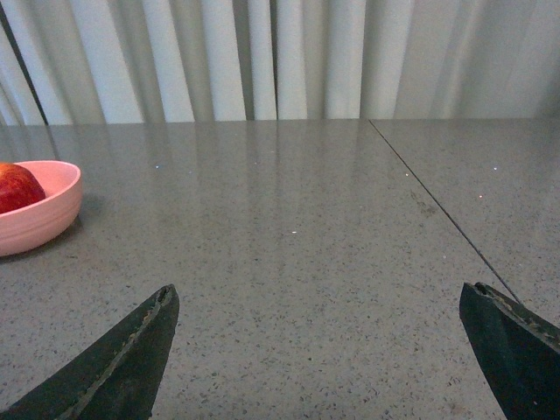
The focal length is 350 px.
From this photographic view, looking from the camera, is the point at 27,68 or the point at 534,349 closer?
the point at 534,349

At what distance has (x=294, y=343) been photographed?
237 mm

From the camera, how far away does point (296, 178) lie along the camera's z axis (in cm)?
47.2

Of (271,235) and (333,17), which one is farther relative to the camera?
(333,17)

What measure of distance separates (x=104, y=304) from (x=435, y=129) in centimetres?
63.1

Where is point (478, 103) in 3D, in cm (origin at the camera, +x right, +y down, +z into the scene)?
(41.8, -23.4, 73.1)

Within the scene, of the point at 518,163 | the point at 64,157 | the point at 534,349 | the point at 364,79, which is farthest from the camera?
the point at 364,79

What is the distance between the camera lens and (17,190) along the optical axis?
317mm

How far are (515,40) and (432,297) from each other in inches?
25.72

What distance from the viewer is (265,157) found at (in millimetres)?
542

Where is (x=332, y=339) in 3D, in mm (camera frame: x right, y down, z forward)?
(35, 86, 239)

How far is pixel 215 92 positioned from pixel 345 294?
0.540 metres

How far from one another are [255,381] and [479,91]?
2.477 feet

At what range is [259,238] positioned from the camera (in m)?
0.347

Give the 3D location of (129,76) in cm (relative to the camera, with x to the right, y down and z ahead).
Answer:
(-29.1, -26.5, 66.5)

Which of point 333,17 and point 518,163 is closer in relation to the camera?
point 518,163

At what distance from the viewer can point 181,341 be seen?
239mm

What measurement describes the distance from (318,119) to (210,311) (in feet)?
1.774

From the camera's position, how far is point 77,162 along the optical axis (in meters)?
0.535

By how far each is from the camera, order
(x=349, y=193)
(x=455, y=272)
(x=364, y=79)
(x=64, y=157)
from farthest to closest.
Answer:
(x=364, y=79) > (x=64, y=157) > (x=349, y=193) > (x=455, y=272)

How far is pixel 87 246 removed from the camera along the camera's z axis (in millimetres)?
336

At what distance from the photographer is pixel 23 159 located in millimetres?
552

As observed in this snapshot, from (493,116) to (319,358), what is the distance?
0.735m
